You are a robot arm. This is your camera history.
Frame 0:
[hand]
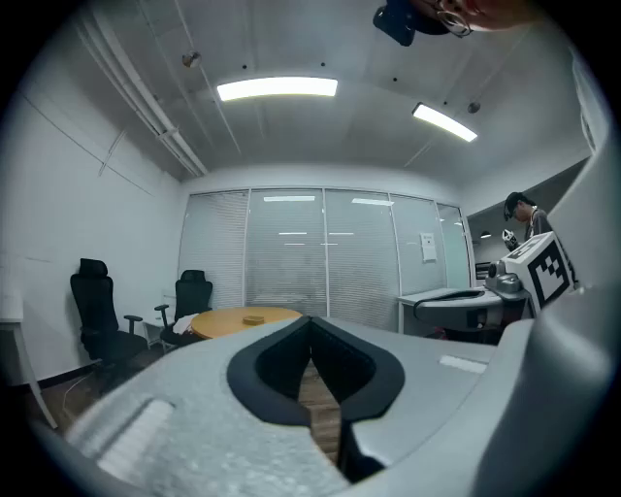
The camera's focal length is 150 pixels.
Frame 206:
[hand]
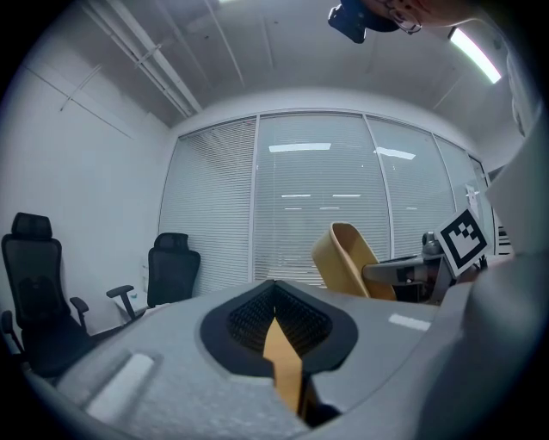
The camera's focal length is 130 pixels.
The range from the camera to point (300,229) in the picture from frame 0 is 205 cm.
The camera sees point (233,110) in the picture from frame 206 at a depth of 123 cm.
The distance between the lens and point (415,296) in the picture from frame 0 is 179 cm.
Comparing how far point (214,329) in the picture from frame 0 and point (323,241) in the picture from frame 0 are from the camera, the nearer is point (214,329) in the picture from frame 0.
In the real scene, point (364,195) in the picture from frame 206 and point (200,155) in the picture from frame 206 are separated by 164 cm, point to point.
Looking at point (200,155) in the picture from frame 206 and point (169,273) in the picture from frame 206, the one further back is point (200,155) in the picture from frame 206.
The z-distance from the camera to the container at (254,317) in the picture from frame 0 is 110 cm.
